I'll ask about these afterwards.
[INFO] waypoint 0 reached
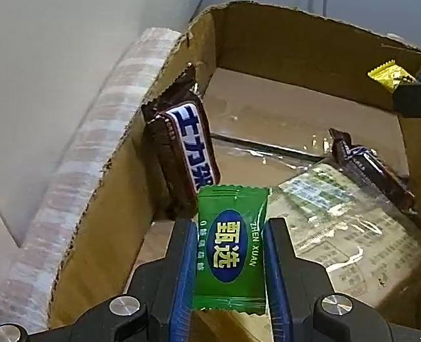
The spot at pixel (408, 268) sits 0.167 meters from the camera.
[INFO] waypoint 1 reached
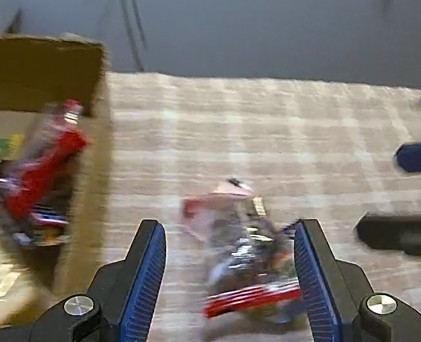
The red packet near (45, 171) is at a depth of 0.181 meters.
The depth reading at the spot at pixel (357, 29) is 0.733 meters.
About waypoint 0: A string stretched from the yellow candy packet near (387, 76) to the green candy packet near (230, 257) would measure 0.151 meters.
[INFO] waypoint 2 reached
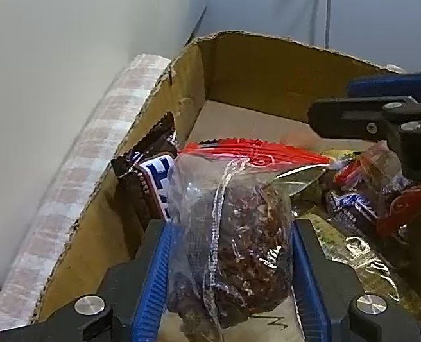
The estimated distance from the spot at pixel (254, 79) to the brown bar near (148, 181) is 0.143 meters.
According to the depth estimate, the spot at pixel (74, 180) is 0.254 meters from the camera.
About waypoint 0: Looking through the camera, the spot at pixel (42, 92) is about 0.208 meters away.
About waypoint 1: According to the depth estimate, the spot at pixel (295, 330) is 0.198 meters from the camera.
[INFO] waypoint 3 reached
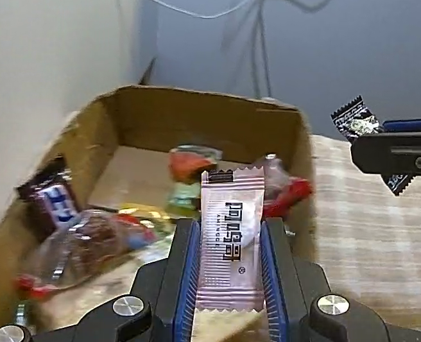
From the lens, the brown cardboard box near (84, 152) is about 0.297 meters away.
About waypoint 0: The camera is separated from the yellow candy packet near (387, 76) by 0.206 meters.
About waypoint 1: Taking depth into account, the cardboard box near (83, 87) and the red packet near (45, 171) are 0.102 meters apart.
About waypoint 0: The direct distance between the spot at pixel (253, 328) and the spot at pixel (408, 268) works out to 0.081 meters.
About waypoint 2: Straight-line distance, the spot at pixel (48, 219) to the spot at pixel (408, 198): 0.210 meters.
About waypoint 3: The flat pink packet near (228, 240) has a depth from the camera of 0.126 meters.
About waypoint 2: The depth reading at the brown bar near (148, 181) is 0.173 meters.
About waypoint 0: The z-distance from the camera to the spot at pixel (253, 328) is 0.145 meters.
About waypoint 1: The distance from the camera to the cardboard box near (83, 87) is 0.264 meters.
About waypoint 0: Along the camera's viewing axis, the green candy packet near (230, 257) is 0.120 meters out.
